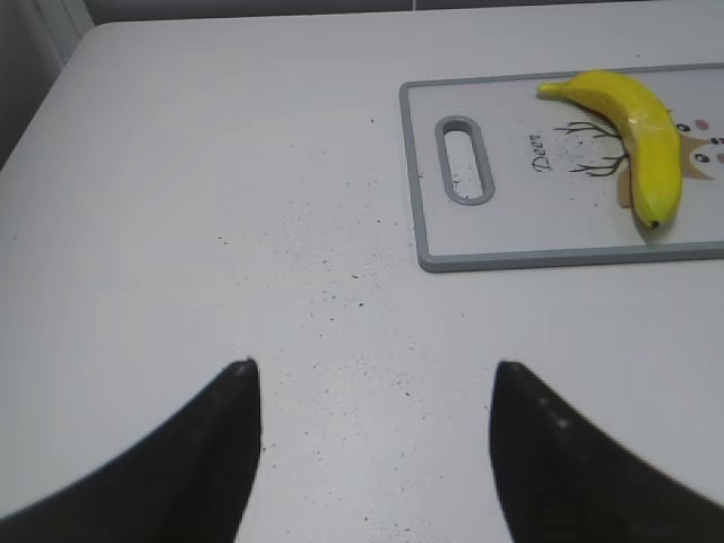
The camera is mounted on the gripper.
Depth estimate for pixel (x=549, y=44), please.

57.9 cm

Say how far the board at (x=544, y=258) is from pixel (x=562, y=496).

33.4 cm

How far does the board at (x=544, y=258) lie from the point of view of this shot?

40.2 cm

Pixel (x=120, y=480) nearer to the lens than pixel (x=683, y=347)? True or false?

True

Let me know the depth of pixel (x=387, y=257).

41.9 cm

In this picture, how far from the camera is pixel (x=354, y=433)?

33.7 cm

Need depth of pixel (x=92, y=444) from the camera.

34.0 cm

